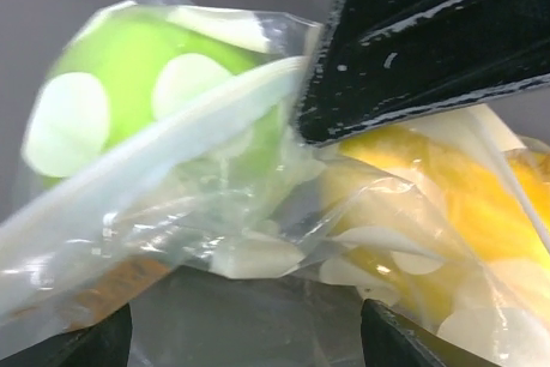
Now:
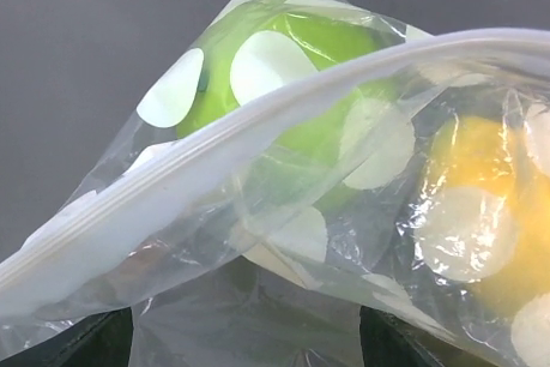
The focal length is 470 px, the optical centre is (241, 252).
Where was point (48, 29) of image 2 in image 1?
out of view
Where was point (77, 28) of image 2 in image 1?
out of view
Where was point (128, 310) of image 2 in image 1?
on the gripper
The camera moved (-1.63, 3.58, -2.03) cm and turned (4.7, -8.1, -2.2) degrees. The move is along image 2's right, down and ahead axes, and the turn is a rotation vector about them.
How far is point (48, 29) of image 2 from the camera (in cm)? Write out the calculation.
In image 1: out of view, so can't triangulate
Depth ~ 26.8 cm
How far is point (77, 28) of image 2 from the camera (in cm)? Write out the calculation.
In image 1: out of view, so can't triangulate
Depth ~ 26.4 cm
